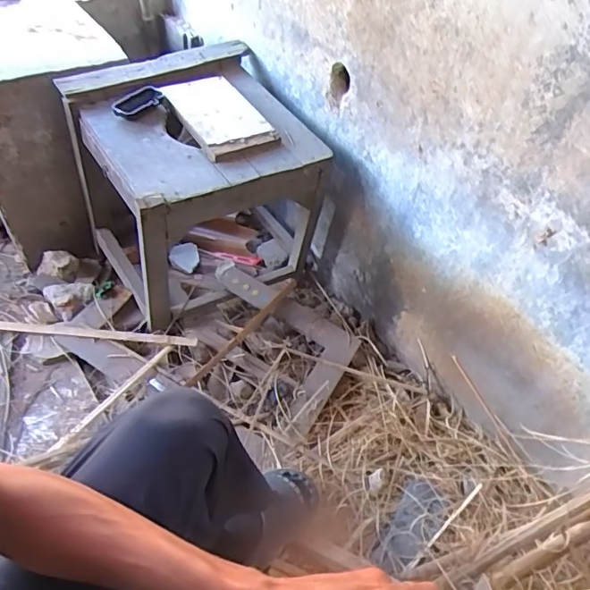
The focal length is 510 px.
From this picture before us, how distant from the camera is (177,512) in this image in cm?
49.5

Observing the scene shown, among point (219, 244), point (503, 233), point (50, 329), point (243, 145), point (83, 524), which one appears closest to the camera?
point (83, 524)

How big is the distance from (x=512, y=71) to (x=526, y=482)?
29.02 inches

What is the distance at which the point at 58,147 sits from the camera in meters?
1.111

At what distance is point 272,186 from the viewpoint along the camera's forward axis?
0.972 metres

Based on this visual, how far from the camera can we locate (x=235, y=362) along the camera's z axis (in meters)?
1.143

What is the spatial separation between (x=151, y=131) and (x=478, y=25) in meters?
0.626

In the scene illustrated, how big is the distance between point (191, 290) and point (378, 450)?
1.931 ft

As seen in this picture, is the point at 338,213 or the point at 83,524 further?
the point at 338,213

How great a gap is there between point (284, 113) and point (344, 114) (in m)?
0.147

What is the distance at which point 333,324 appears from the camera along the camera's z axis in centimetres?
123.3

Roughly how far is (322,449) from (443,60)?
0.760 m

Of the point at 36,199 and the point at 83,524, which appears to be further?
the point at 36,199

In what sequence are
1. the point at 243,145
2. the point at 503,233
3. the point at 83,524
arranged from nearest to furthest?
the point at 83,524
the point at 503,233
the point at 243,145

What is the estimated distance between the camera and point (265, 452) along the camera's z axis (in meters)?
1.035

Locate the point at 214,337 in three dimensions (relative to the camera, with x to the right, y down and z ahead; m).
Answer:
(-0.190, 0.100, 1.196)

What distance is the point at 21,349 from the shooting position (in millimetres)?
1119

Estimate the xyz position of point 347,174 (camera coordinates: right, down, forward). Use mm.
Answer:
(111, -256, 1084)

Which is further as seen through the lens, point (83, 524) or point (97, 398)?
point (97, 398)

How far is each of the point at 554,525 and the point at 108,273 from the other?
1.101m

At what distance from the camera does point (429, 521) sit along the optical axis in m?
0.919

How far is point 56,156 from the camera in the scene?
1135 millimetres

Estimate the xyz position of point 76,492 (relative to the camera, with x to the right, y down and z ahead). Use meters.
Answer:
(-0.185, 0.167, 0.431)
